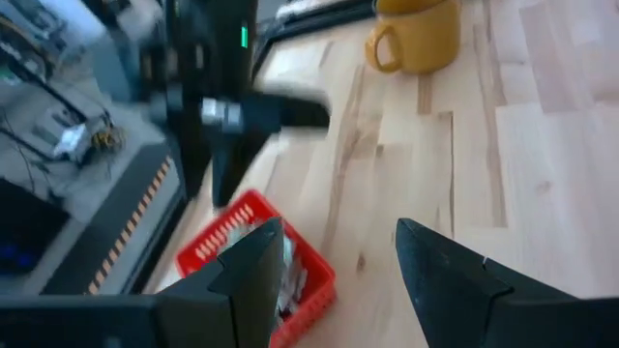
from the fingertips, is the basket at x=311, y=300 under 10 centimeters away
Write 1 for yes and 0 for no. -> 0
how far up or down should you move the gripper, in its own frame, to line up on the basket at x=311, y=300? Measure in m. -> You'd move 0.118 meters down.
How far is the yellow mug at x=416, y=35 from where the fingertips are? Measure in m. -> 0.367 meters, roughly.
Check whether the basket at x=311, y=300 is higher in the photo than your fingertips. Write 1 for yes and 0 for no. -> 0.
